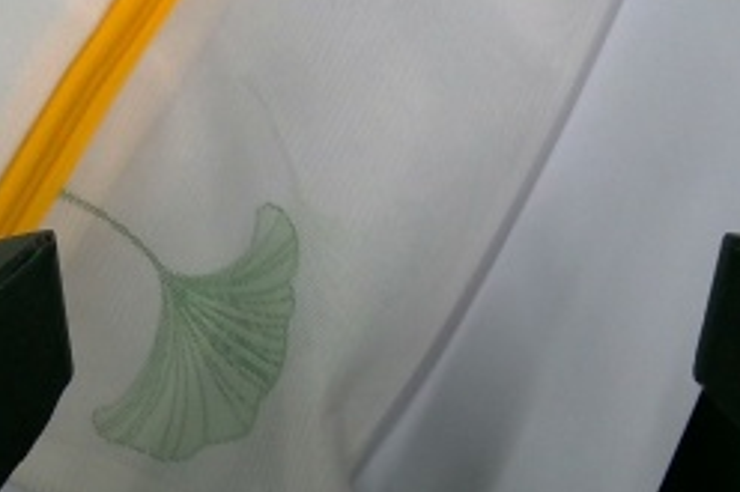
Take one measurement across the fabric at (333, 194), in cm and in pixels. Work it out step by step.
Physical size ≈ 8.6 cm
Endpoints: (124, 95), (483, 265)
Size in the image = √((483 − 124)² + (265 − 95)²) = 397 px
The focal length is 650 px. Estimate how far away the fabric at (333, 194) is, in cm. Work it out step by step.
Distance from the camera = focal length × physical size ÷ size in the image = 650 × 8.6 ÷ 397 = 14.1 cm
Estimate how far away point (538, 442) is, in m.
0.136
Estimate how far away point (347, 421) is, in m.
0.135
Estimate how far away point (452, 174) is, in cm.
14.2
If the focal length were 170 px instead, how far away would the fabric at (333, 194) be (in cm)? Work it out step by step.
Distance from the camera = focal length × physical size ÷ size in the image = 170 × 8.6 ÷ 397 = 3.7 cm
